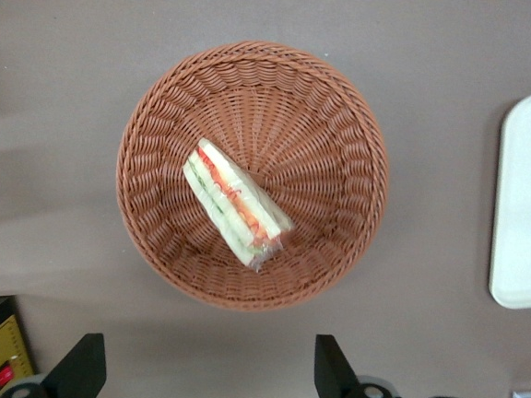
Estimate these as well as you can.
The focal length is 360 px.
What's the minimum gripper opening that fits around the basket (centimeters)? Digits only. Answer: 29.1
how far apart the basket seen at (329,119) and the sandwich seen at (234,203)
I need it in centimeters. Digits only. Answer: 14.8
